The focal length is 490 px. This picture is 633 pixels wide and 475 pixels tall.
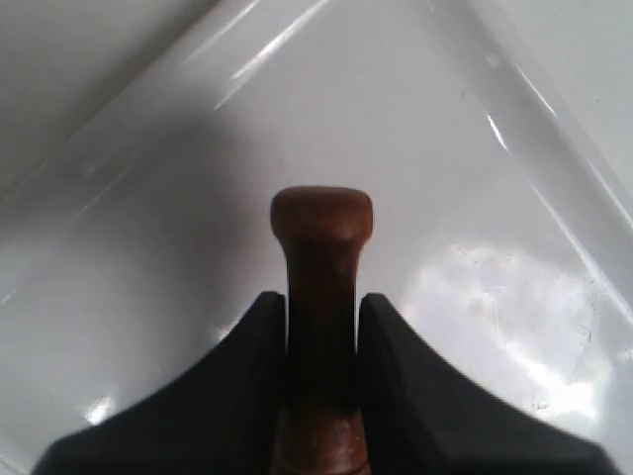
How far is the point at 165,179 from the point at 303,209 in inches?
2.40

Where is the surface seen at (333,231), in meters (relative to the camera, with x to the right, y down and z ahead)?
(0.004, 0.003, 0.105)

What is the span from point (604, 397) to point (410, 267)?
0.318ft

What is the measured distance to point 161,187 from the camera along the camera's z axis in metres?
0.149

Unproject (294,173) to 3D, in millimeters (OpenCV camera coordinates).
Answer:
(-7, -14, 155)

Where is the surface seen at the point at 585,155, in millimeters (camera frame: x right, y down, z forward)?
(92, -21, 167)

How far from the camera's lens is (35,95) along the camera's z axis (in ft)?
0.452

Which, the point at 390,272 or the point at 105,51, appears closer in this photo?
the point at 105,51

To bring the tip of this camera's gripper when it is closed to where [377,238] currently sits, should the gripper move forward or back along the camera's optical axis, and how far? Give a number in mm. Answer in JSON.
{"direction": "forward", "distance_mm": 43}

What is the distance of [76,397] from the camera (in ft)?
0.510

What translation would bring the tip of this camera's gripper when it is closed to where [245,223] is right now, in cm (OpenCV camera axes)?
(-2.4, -3.2, 3.5)

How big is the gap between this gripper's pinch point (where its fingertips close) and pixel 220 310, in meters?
0.051

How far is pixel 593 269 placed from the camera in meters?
0.178

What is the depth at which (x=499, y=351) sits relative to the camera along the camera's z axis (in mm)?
179

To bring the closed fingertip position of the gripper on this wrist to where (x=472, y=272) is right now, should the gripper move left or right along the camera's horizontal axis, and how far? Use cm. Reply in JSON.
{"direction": "right", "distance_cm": 5.3}

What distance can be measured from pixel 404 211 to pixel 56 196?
0.107 m

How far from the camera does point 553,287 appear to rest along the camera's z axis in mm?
177

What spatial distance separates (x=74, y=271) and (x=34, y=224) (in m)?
0.018

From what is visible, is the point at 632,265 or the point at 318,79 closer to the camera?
the point at 318,79

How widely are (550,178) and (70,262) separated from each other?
158 millimetres

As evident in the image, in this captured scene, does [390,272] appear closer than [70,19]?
No

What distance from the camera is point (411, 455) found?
52mm

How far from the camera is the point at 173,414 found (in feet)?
0.211

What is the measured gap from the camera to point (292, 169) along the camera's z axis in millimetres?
155

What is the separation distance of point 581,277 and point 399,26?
0.361 feet
